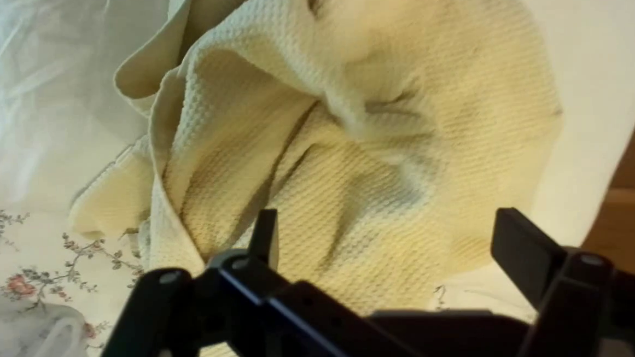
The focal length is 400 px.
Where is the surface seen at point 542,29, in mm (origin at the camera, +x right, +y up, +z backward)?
(195, 130, -350)

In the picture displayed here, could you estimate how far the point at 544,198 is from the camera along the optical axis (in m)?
0.443

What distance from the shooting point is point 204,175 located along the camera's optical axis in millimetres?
245

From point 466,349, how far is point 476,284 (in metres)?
0.527

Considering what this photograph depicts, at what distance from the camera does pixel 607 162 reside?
1.423 ft

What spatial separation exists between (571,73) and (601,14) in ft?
0.175

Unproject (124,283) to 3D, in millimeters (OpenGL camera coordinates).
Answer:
(-266, -145, -553)

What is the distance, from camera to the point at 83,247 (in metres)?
0.525

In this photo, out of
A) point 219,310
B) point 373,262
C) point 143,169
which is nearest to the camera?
point 219,310

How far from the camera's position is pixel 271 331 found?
0.312 ft

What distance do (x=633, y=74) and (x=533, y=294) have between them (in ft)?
1.227

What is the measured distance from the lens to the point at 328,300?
9.2 cm

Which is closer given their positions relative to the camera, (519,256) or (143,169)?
(519,256)

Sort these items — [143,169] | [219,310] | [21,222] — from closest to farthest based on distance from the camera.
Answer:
[219,310] < [143,169] < [21,222]

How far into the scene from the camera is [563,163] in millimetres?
424

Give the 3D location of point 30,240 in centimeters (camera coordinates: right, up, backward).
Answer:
(-36.9, -8.0, -51.2)

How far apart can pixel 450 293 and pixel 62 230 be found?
1.744 feet

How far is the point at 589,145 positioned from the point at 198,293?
44.6 cm

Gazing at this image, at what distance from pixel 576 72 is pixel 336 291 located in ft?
1.039

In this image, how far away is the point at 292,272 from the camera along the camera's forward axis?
23.6 cm

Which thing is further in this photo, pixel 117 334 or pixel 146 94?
pixel 146 94

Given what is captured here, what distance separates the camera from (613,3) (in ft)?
1.168
